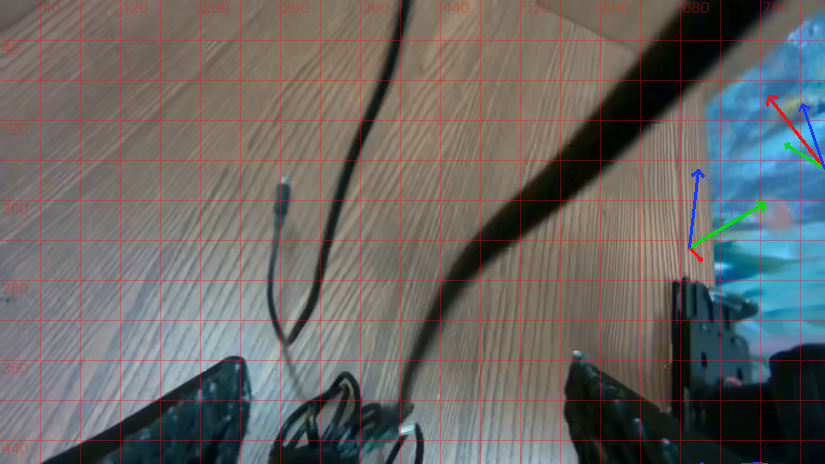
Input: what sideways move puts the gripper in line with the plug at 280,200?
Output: left by 12.6 cm
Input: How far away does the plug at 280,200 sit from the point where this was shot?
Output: 39.7 cm
